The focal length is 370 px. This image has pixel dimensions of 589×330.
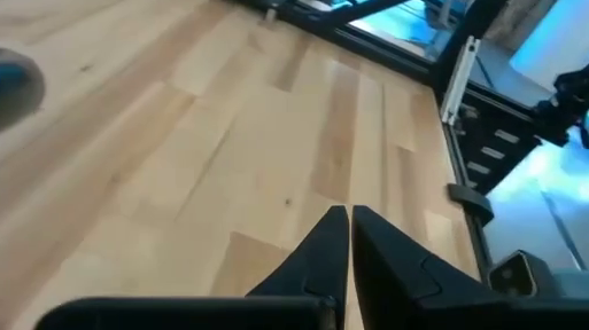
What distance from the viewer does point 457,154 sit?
518mm

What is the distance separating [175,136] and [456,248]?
0.298 m

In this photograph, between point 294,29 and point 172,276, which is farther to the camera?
point 294,29

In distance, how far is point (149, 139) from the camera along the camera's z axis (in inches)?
13.28

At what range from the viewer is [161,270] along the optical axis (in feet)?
0.839

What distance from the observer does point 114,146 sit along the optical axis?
31.8 centimetres

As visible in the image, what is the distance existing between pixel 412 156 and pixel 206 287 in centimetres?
31.5

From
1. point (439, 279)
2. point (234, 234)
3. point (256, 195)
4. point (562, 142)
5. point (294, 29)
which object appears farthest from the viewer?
point (562, 142)

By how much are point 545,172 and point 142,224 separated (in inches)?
130.34

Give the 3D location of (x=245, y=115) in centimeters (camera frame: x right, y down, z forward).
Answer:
(-5.3, -5.5, 41.0)

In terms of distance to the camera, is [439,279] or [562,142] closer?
[439,279]

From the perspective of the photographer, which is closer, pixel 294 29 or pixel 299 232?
pixel 299 232

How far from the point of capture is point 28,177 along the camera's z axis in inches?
10.75

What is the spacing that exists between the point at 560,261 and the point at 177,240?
7.982ft

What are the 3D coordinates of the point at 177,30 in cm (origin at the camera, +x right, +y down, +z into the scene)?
(-15.3, -17.8, 49.5)

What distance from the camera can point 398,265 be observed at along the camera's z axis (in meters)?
0.068

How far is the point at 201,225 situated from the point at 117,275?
0.067 m

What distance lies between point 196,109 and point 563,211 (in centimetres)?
289.6

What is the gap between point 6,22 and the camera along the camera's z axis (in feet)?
1.265

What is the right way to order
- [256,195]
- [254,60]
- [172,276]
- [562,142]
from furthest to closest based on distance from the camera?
1. [562,142]
2. [254,60]
3. [256,195]
4. [172,276]

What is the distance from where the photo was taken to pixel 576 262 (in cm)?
207.8

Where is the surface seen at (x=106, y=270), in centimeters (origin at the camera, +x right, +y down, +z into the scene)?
(-11.9, 6.7, 24.4)

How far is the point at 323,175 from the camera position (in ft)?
1.256
